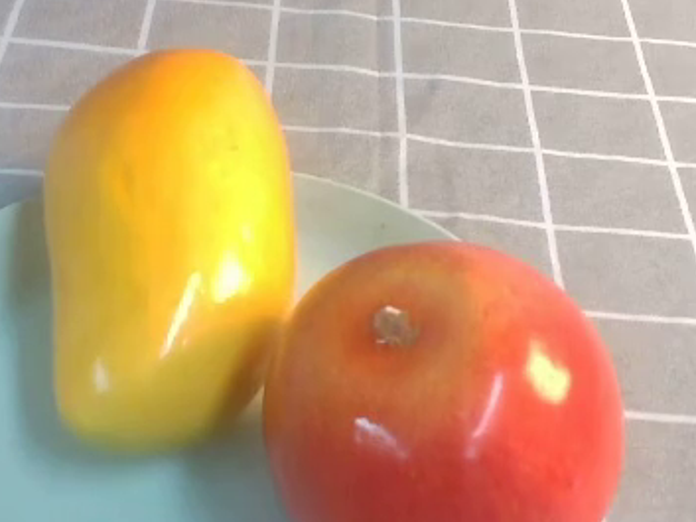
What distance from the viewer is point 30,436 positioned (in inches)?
11.91

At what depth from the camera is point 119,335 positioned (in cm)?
28.2

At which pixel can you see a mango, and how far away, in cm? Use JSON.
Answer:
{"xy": [170, 251], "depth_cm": 28.7}

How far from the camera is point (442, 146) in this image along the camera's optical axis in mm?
420

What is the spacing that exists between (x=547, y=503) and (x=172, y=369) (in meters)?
0.094

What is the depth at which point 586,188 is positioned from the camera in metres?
0.413

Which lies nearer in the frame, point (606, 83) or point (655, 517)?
point (655, 517)

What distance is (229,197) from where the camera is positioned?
0.980 ft

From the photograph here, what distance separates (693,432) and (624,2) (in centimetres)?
23.3

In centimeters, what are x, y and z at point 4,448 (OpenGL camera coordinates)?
(-8.5, -4.7, -29.9)

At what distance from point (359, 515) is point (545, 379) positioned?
0.047 metres

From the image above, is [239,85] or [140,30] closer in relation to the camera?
[239,85]

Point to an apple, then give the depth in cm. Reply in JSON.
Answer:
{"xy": [442, 420], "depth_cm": 23.9}

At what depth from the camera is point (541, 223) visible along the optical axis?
0.396 m

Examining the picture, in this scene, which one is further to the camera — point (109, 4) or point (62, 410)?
point (109, 4)

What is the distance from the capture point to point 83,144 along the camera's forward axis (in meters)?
0.306

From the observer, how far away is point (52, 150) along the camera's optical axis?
319mm

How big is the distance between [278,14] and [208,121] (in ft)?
0.563

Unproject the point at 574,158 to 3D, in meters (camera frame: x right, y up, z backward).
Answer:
(0.080, 0.036, -0.424)
